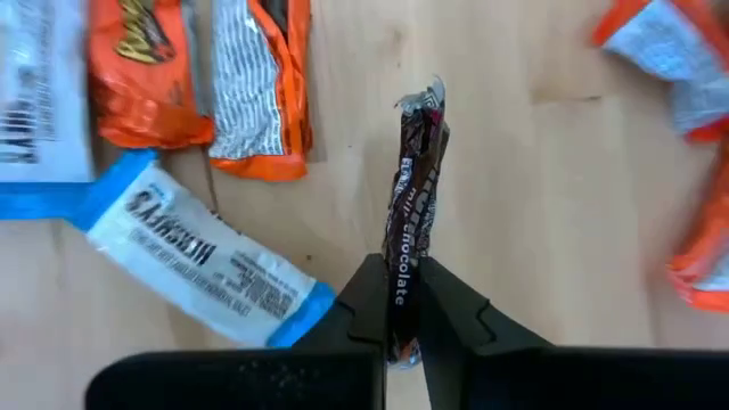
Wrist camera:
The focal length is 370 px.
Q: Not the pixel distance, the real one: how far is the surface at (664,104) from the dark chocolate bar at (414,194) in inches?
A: 5.8 inches
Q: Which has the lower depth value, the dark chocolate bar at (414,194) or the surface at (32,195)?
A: The dark chocolate bar at (414,194)
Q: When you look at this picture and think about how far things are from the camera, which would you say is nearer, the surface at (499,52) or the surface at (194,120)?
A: The surface at (194,120)
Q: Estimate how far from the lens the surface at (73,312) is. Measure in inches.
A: 5.2 inches
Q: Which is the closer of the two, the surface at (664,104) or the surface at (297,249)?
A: The surface at (297,249)
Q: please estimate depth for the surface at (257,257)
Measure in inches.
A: 5.0 inches
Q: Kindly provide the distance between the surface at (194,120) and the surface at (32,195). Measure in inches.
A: 2.1 inches
